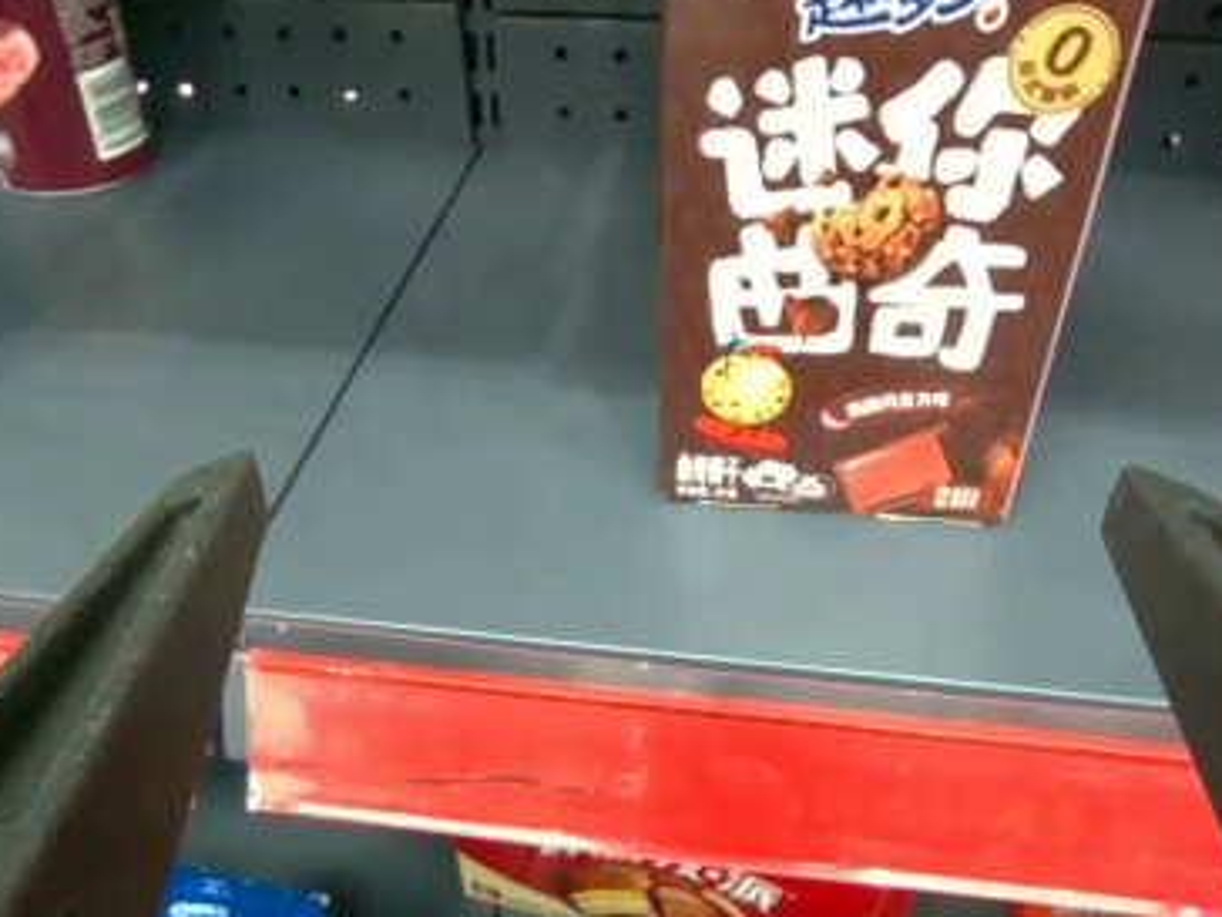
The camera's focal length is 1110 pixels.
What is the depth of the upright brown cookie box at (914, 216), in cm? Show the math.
True size ≈ 8.3 cm
Edge pixels: (666, 208), (1089, 222)
Size in the image = √((1089 - 666)² + (222 - 208)²) = 423 px
Depth = focal length · true size / size in the image = 1110 · 8.3 / 423 = 21.8 cm
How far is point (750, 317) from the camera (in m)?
0.241
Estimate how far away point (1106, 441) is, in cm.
30.0
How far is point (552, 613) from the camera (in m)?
0.254
